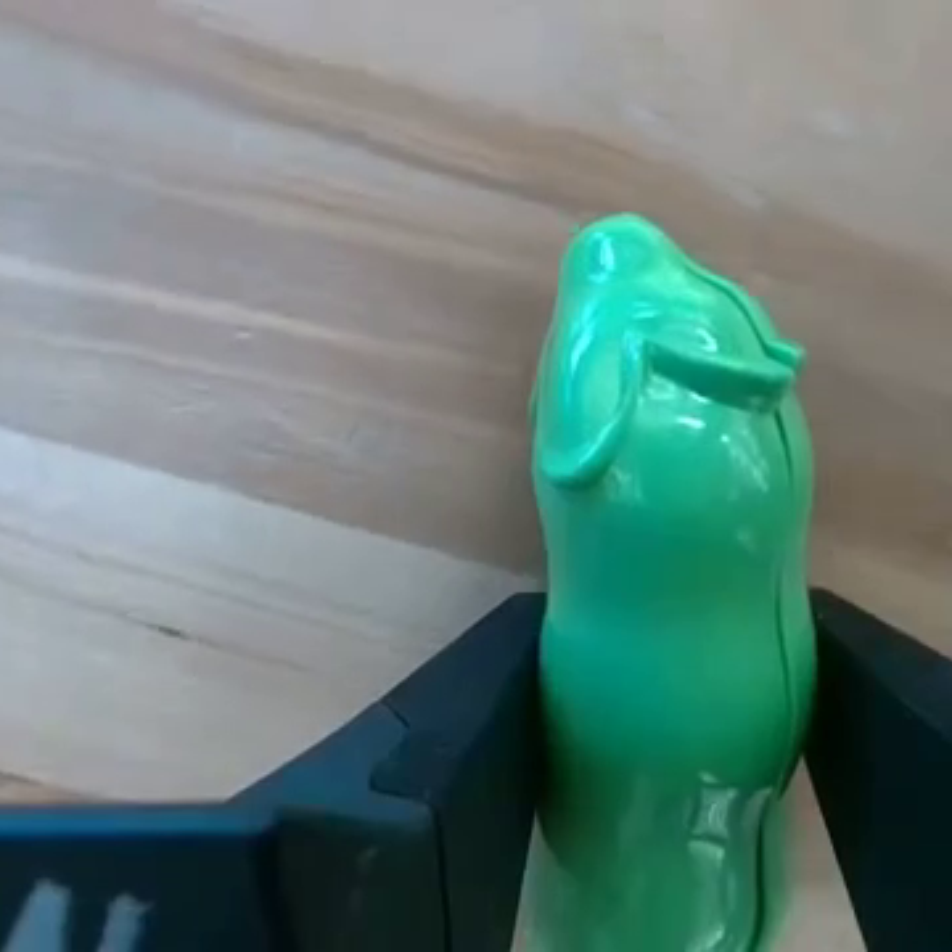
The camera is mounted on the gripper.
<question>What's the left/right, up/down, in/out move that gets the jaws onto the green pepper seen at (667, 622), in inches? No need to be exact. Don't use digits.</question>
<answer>left by zero inches, then up by one inch, then back by one inch</answer>
